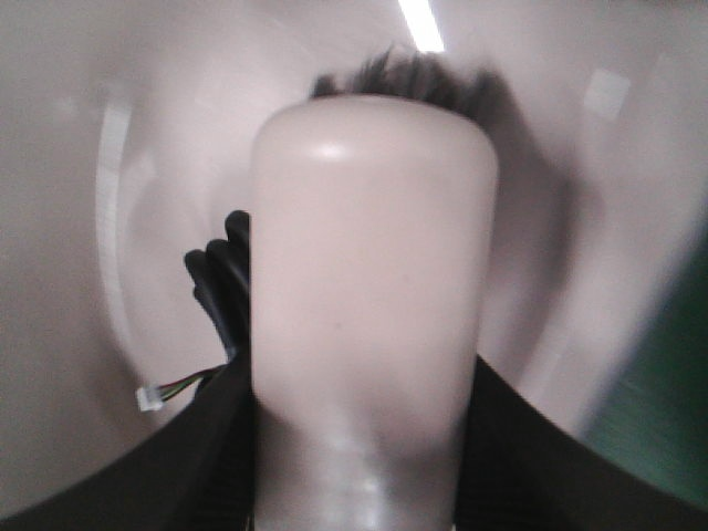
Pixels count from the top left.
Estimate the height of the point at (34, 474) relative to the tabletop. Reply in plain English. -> It's 1.2 in up.
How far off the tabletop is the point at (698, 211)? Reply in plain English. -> It's 0.0 in up.
